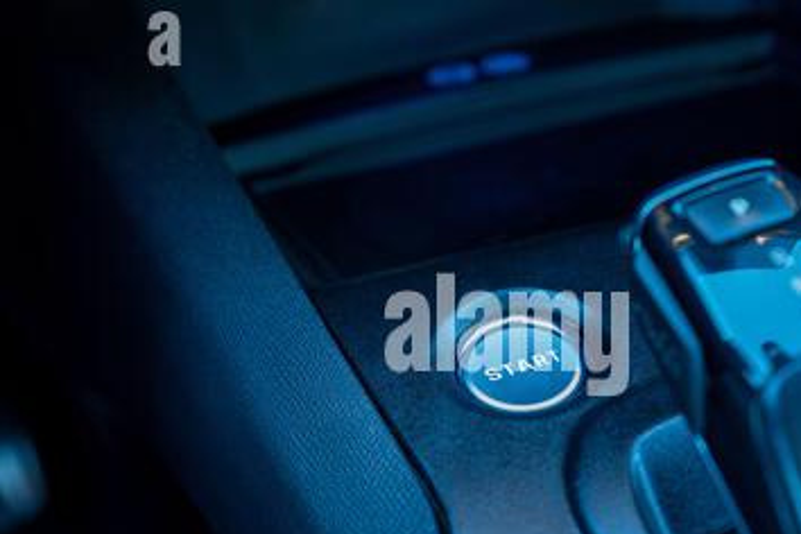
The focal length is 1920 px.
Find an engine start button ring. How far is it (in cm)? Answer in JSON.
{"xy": [521, 365], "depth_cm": 49.4}
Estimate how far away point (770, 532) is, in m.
0.42
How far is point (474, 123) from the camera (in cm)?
63.4
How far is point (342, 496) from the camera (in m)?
0.47
